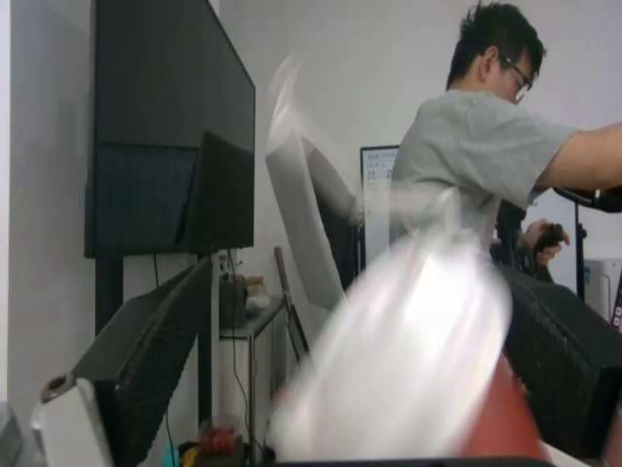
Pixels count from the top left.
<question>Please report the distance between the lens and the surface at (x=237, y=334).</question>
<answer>Approximately 1.68 m</answer>
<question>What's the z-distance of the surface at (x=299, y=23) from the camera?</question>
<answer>Approximately 2.86 m</answer>
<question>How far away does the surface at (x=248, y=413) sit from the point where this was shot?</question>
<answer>Approximately 1.68 m</answer>
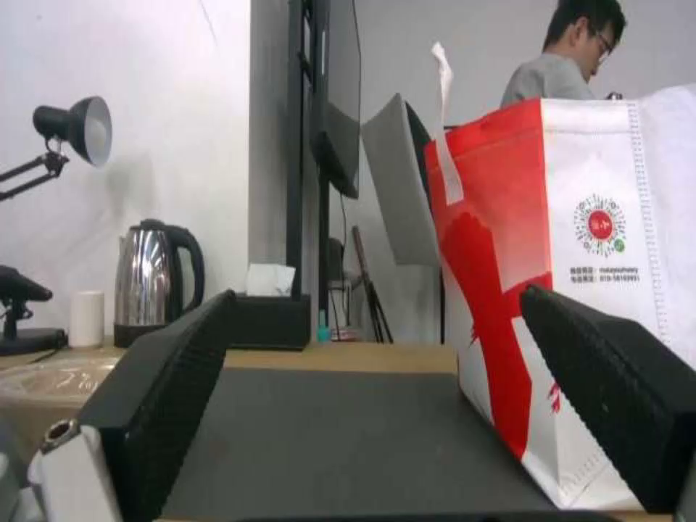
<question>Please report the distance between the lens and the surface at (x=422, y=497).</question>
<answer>Approximately 0.34 m</answer>
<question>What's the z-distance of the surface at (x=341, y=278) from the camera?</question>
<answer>Approximately 2.20 m</answer>
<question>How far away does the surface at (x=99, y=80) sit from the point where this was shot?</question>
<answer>Approximately 1.01 m</answer>
